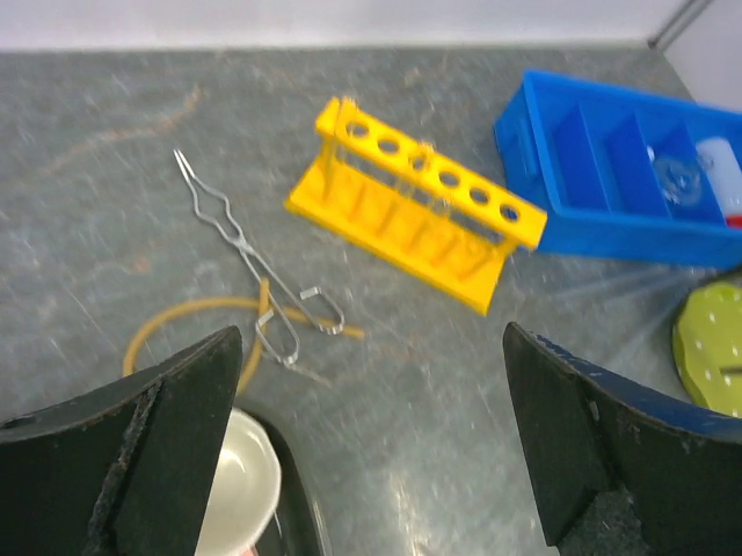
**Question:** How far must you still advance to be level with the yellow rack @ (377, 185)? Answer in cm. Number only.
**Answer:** 30.9

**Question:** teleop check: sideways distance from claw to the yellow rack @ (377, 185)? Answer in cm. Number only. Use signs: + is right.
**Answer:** +0.2

